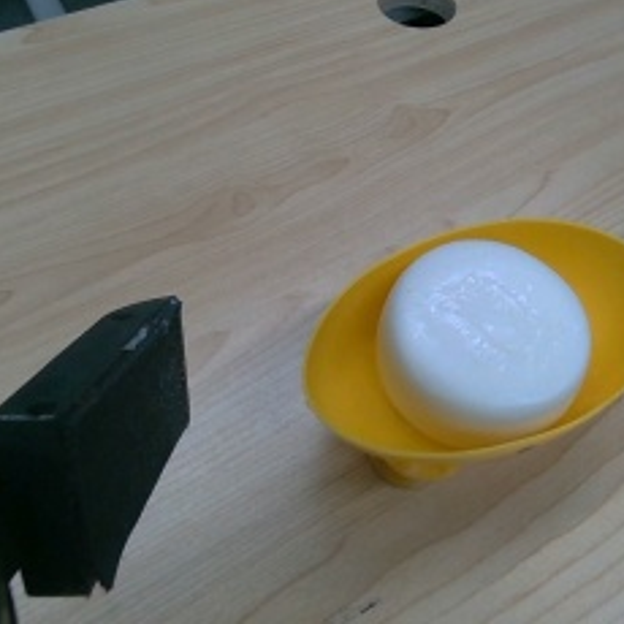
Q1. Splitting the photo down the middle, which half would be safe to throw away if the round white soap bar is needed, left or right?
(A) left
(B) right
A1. (A) left

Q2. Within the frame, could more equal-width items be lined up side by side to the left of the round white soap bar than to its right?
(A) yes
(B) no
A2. (A) yes

